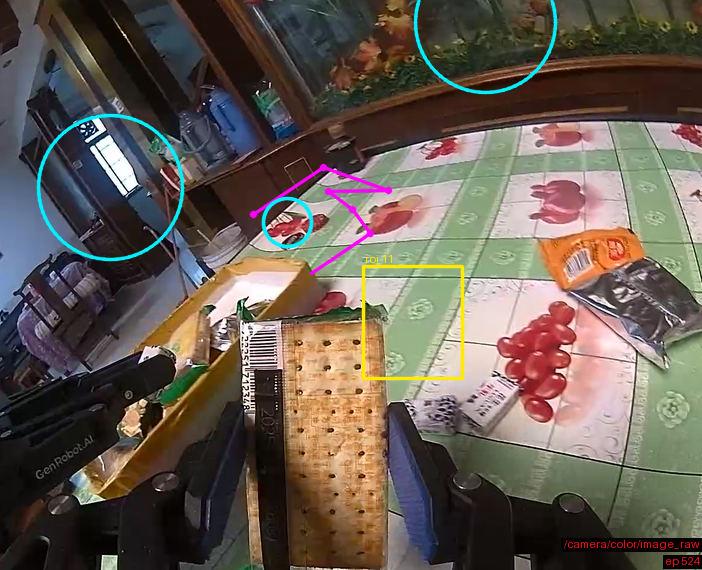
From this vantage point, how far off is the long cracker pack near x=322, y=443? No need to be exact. About 107 mm from the camera.
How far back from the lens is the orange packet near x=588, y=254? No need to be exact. The depth is 236 mm.
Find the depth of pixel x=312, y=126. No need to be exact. 1457 mm.
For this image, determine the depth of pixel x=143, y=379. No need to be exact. Depth: 181 mm.
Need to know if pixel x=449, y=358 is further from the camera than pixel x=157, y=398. no
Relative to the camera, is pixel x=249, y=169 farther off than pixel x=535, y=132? yes
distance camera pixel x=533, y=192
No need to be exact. Close to 361 mm.
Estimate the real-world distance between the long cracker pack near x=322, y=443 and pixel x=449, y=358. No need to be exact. Best guess: 160 mm.
